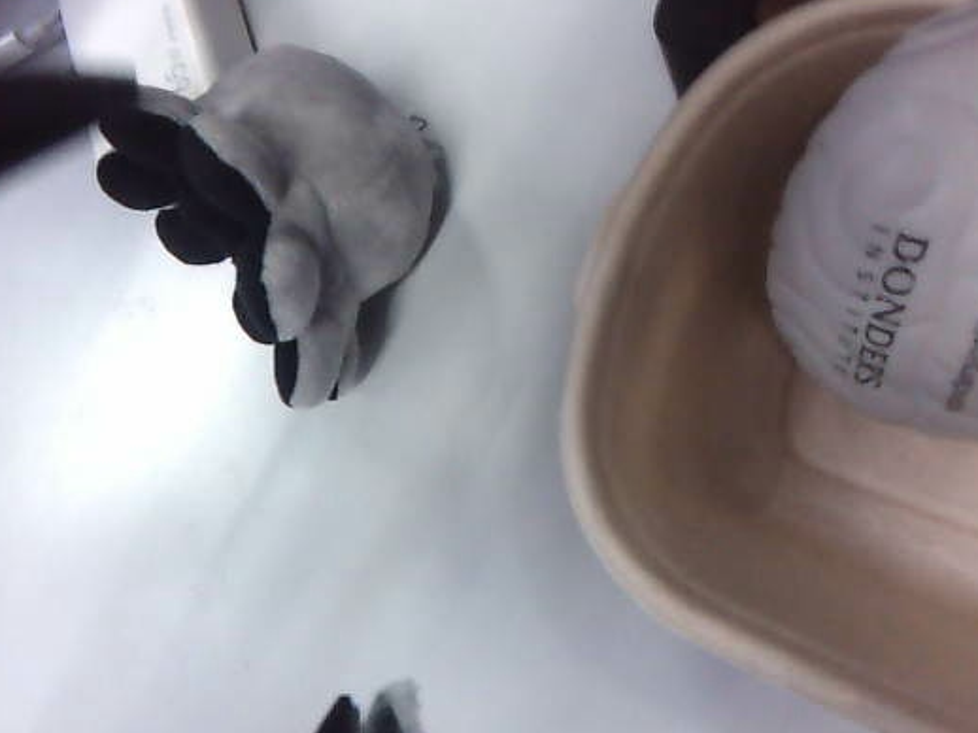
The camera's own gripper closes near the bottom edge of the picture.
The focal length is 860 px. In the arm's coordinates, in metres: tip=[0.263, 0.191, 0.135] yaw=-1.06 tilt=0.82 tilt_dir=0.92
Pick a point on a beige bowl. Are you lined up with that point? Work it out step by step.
Beige bowl: at (848, 552)
Going straight down, the gripper lands at: (599, 620)
Offset right in the image ≈ 0.052 m
Offset up in the image ≈ 0.017 m
Image right, in the arm's axes = (cos(yaw), sin(yaw)) = (cos(-1.06), sin(-1.06)) = (0.489, -0.872)
Image up, in the arm's axes = (-sin(yaw), cos(yaw)) = (0.872, 0.489)
Move = offset right × image right + offset up × image up = 0.052 × (0.489, -0.872) + 0.017 × (0.872, 0.489) = (0.040, -0.037) m
New position = tip + move = (0.263, 0.191) + (0.040, -0.037) = (0.303, 0.154) m
Distance to move = √(0.040² + (-0.037)²) = 0.054 m
Lined up (within 0.02 m)? 0.054 ≥ 0.02, so no
